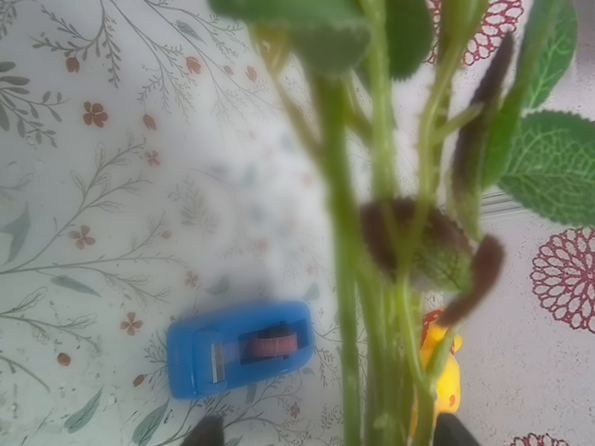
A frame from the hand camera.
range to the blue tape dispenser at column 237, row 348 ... 27.1 cm.
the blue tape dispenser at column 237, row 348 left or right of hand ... Left.
